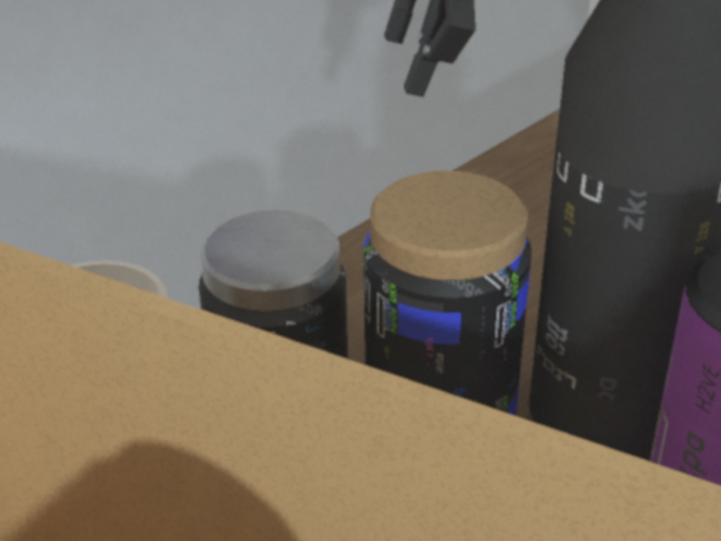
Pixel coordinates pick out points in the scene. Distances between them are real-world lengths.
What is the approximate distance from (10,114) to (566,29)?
29.40 inches

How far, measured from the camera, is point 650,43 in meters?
0.418

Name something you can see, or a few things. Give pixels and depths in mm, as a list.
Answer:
- jar (448,285): 461 mm

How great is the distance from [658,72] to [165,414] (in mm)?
220

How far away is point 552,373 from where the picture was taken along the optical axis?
0.522 meters

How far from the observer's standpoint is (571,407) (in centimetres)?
52.0

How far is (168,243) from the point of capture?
100.3 centimetres

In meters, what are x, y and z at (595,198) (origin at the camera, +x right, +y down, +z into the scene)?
(0.095, -0.029, 0.455)

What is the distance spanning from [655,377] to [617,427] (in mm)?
32

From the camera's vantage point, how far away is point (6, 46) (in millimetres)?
801

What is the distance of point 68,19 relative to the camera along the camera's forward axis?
0.830 metres

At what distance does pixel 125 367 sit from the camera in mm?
376

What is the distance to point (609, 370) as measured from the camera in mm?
498

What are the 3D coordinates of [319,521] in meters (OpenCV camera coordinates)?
(-0.014, 0.083, 0.369)
